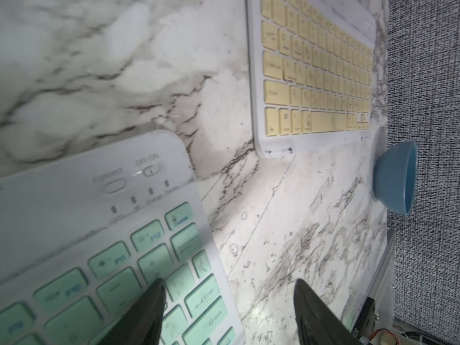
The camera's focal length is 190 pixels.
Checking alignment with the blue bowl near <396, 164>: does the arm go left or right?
right
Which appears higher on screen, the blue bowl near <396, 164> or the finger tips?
the blue bowl near <396, 164>
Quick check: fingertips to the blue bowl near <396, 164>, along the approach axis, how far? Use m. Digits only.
0.218
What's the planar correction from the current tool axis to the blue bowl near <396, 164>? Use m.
right: 0.273 and down: 0.033
